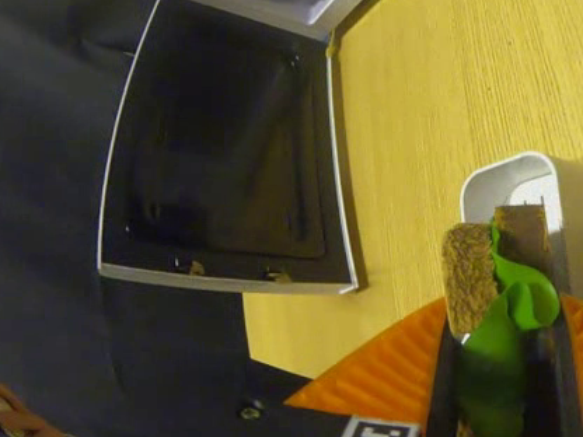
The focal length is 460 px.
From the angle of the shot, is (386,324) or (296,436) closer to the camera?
(296,436)

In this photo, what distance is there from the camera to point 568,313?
113mm

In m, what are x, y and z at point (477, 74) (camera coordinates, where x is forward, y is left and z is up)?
(0.312, -0.138, 0.126)

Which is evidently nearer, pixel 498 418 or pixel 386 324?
pixel 498 418

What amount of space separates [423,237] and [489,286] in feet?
0.850

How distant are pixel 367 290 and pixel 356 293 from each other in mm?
25

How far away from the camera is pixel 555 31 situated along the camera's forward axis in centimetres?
23.9

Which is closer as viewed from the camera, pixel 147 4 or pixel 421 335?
pixel 421 335

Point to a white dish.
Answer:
(564, 219)

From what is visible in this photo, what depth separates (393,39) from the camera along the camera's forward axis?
43.1 cm

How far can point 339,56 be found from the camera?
0.546 metres

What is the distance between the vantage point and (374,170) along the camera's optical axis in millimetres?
449

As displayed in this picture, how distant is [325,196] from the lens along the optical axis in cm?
47.2

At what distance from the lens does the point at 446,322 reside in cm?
12.8

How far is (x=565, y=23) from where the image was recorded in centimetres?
23.1

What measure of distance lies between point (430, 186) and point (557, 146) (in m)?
0.131

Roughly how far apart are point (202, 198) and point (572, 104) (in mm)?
315

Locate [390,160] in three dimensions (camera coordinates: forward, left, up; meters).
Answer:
(0.425, -0.093, 0.063)
